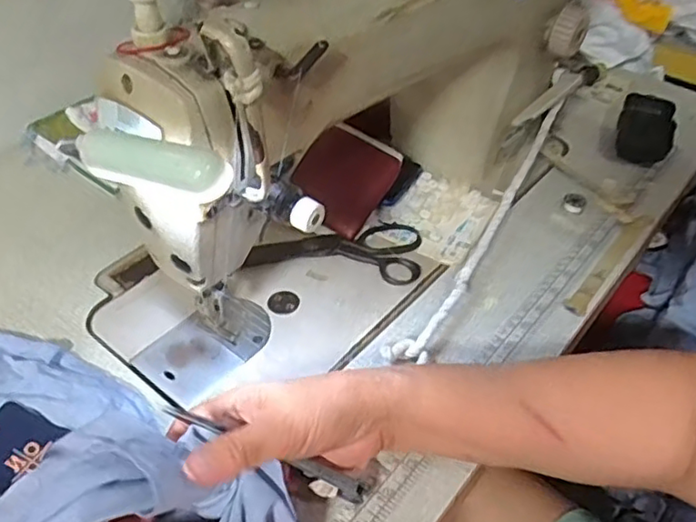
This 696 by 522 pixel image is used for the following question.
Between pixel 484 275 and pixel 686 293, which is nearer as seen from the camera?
pixel 484 275

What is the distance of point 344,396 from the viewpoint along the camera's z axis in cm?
33.5

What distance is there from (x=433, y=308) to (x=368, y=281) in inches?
2.26

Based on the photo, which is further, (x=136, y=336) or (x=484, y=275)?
(x=484, y=275)

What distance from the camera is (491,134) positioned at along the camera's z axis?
597 mm

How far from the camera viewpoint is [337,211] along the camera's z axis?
1.788 feet

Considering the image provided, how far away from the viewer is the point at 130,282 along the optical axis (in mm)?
498

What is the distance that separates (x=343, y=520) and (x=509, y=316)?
0.679 ft

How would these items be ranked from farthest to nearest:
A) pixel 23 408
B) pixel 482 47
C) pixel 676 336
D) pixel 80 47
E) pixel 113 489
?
pixel 80 47 > pixel 676 336 > pixel 482 47 > pixel 23 408 > pixel 113 489

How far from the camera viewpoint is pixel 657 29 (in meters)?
0.816

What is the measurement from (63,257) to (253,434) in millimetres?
296

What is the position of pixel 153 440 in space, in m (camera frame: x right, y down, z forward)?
(-0.103, 0.095, 0.329)

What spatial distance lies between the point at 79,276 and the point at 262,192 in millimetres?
241

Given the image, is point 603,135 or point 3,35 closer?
point 3,35

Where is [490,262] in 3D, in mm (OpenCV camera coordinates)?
(123, 1, 533)

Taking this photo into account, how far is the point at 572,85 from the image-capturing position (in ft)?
2.082

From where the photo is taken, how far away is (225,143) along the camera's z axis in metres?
0.320

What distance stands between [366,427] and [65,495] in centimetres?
15.3

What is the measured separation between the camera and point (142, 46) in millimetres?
314

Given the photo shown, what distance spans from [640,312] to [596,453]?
1.247ft

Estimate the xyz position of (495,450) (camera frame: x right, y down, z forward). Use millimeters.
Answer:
(85, 110, 358)

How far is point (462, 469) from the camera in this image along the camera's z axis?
0.388 m

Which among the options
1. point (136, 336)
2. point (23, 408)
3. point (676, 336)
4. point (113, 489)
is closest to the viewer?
point (113, 489)
